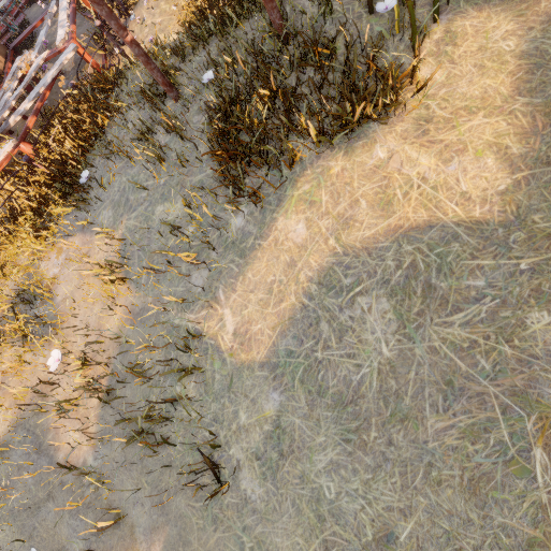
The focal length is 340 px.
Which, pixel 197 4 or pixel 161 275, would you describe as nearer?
pixel 161 275

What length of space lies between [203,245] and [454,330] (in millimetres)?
3260

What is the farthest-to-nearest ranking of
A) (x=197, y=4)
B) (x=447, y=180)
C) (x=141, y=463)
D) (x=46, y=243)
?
1. (x=197, y=4)
2. (x=46, y=243)
3. (x=141, y=463)
4. (x=447, y=180)

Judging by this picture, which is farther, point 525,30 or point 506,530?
point 525,30

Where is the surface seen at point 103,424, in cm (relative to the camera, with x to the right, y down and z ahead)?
(-237, 209, 487)

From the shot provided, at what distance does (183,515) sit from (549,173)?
16.6 feet

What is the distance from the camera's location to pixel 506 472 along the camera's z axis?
7.88 feet

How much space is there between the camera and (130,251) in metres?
5.57

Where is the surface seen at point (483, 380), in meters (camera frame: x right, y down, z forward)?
(1.72, 0.87, 2.70)

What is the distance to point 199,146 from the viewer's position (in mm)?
5406

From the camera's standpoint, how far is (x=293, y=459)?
3249 millimetres

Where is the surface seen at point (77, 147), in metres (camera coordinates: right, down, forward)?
(-3.87, -2.51, 7.17)

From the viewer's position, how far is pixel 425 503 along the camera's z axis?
2578 mm

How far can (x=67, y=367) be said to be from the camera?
5676mm

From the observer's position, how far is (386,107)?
4.13m

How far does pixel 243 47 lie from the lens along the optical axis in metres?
5.40

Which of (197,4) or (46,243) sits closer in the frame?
(46,243)

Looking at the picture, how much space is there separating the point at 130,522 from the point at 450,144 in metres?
5.62

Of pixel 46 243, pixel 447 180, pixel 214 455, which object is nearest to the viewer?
pixel 447 180

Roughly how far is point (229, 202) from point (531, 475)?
4.08m

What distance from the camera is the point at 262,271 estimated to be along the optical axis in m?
4.16

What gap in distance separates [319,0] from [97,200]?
194 inches

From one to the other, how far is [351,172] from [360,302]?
1585 millimetres
